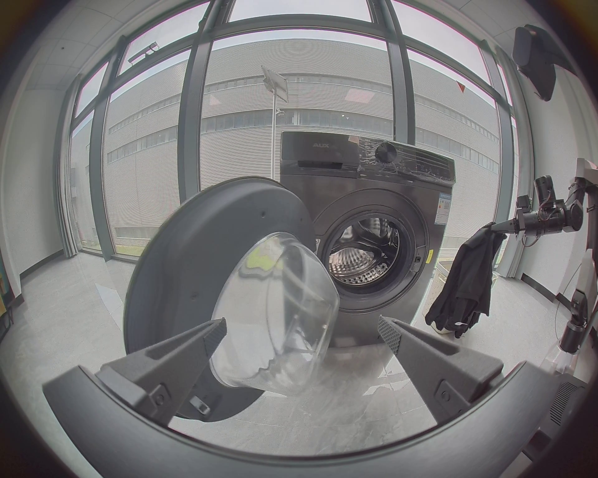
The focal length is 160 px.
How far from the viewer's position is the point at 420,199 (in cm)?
43.3

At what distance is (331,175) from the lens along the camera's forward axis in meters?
0.422

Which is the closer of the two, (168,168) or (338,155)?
(338,155)

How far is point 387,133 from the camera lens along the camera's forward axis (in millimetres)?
926

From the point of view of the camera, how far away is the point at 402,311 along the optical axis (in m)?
0.575

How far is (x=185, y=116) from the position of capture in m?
0.780

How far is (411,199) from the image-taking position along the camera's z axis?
1.426 ft

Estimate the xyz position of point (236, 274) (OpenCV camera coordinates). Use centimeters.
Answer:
(-7.4, 4.2, 18.3)

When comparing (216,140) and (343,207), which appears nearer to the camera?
(343,207)

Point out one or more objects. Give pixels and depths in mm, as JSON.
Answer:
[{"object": "door", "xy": [219, 274], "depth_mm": 159}]

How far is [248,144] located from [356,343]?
1334 millimetres

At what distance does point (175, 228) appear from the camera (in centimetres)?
12.0

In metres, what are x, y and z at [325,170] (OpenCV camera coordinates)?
(0.074, -0.186, 0.419)

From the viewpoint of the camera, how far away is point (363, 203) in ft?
1.482

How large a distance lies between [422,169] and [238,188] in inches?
20.62

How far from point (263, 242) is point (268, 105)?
3.827 feet

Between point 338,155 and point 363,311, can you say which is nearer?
point 338,155

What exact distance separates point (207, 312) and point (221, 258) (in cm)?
6.0
